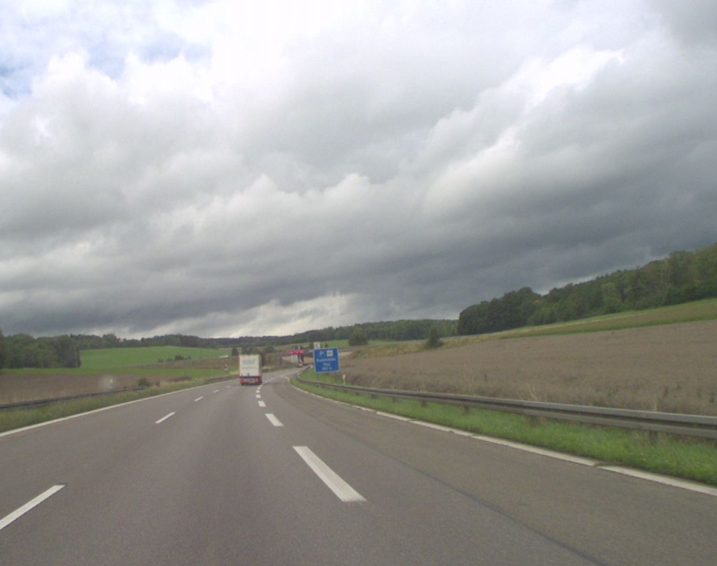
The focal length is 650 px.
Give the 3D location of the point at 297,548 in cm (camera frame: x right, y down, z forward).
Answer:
(-54, 228, 548)

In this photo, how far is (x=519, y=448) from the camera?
13.2 m

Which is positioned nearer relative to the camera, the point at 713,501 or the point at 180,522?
the point at 180,522

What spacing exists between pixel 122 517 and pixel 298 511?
193 cm

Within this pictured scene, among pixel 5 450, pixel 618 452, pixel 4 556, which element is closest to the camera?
pixel 4 556

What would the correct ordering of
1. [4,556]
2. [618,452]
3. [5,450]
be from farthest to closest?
[5,450]
[618,452]
[4,556]

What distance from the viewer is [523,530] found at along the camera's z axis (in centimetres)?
651

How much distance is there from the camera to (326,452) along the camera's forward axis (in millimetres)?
12769

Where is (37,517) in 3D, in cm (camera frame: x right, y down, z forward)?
(-343, 246, 621)

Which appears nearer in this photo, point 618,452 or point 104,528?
point 104,528

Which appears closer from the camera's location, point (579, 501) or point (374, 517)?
point (374, 517)

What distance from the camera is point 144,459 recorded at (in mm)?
11173

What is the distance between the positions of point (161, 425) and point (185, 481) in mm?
10801

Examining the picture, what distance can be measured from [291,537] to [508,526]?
7.14 ft

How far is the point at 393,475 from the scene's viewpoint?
973 cm

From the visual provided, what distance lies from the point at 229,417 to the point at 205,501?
1520cm

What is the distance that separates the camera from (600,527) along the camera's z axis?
21.9 feet

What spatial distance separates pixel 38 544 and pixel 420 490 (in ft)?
16.2

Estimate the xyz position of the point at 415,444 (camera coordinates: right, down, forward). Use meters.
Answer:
(1.07, 3.34, 13.85)

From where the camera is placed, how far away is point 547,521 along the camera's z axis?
22.5ft

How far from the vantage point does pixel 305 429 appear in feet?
58.9

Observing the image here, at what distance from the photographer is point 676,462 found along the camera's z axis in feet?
33.3

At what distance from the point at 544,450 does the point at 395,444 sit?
2.82 meters
